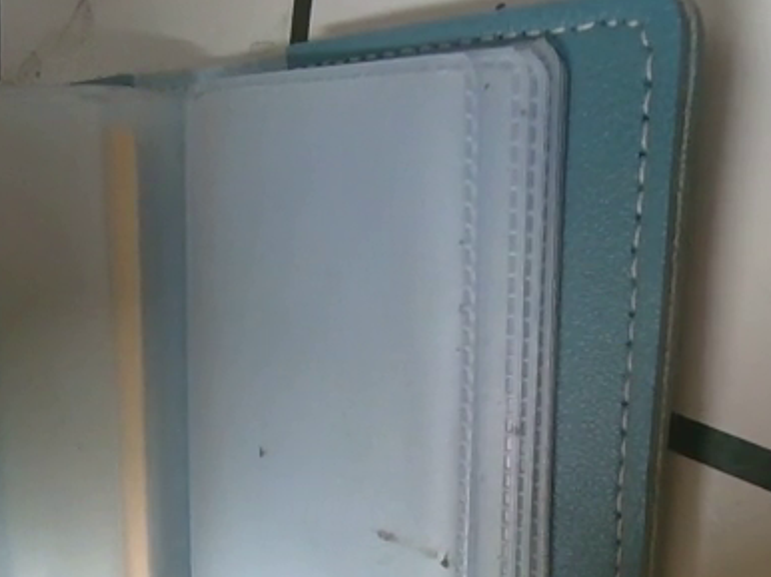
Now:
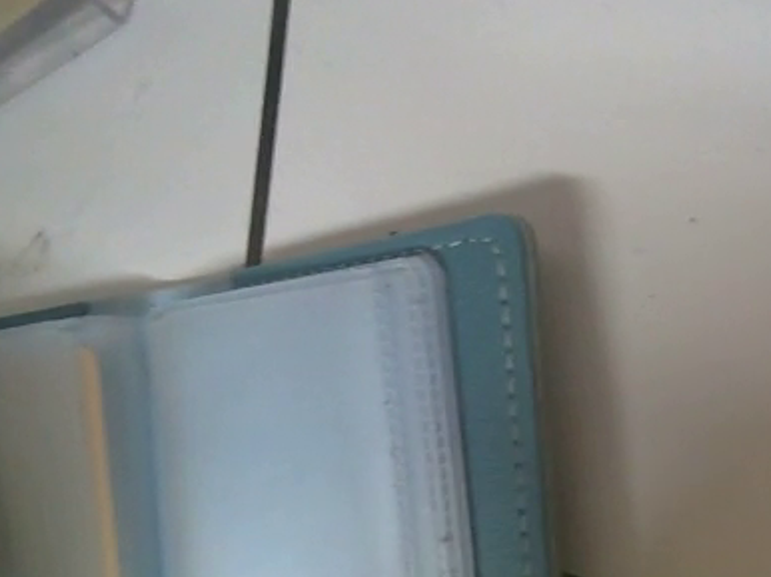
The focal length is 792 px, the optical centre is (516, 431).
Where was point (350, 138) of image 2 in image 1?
out of view
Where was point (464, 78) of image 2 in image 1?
out of view
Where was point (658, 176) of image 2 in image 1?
out of view
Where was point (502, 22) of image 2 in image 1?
out of view
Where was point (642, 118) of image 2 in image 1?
out of view
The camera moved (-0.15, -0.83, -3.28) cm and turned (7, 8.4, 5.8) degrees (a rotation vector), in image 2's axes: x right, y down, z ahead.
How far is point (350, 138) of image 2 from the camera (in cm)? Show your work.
In image 1: out of view, so can't triangulate
Estimated depth ≈ 12.3 cm
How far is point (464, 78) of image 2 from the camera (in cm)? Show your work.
In image 1: out of view, so can't triangulate
Estimated depth ≈ 11.2 cm
